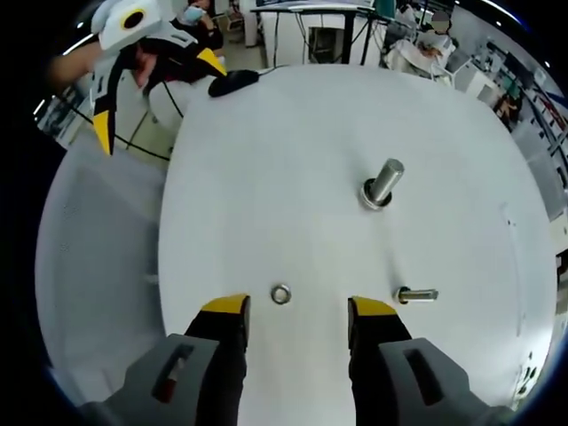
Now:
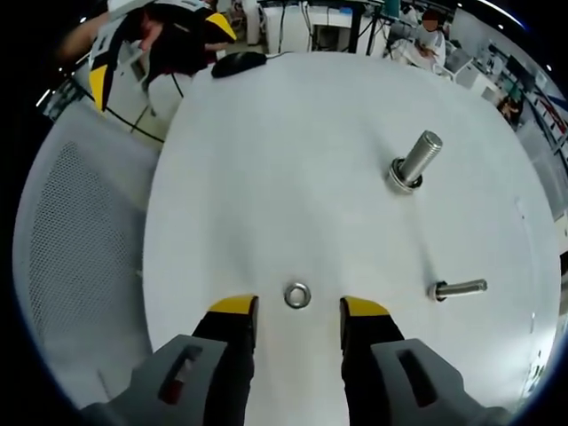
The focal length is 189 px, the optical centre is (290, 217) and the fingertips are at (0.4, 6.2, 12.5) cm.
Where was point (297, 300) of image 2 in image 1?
[280, 297]
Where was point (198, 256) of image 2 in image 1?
[204, 263]
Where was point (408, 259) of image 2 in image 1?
[375, 267]
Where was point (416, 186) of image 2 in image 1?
[385, 204]
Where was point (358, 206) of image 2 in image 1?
[332, 223]
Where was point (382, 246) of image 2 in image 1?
[352, 256]
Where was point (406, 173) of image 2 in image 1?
[375, 194]
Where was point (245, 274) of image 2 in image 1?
[241, 278]
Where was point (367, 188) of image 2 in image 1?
[341, 207]
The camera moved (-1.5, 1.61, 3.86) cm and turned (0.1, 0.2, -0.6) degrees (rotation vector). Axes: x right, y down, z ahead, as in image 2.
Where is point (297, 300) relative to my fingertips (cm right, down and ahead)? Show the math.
Same point in image 1: (280, 297)
Lens distortion: small
Without the rotation = (280, 297) rotated by (-0.1, -0.2, 0.6) degrees = (278, 297)
Shift in x = 278 - 297 = -19 px
Pixels from centre = 278 - 290 = -12 px
Depth = (focal length · move right - pixels from centre · move ahead) / shift = (189 · (-1.5) - (-12) · 3.86) / (-19) = (-283.5 - (-46.32)) / (-19) = -237.18 / (-19) = 12.5 cm
Right of the camera ≈ 0.5 cm
Down from the camera ≈ 5.9 cm
From the fingertips = (right, down, depth) - fingertips = (0.5, 5.9, 12.5) - (0.4, 6.2, 12.5) = (0.1, -0.3, 0.0) cm
Between the fingers? yes
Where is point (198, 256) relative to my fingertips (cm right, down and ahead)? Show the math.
Same point in image 1: (204, 263)
Lens distortion: small
Without the rotation = (204, 263) rotated by (-0.1, -0.2, 0.6) degrees = (203, 263)
Shift in y = 263 - 256 = 7 px, too small to triangulate
Depth by eye ≈ 14.1 cm
Right of the camera ≈ -7.6 cm
Down from the camera ≈ 3.2 cm
From the fingertips = (right, down, depth) - fingertips = (-7.6, 3.2, 14.1) - (0.4, 6.2, 12.5) = (-8.0, -3.0, 1.6) cm
Between the fingers? no
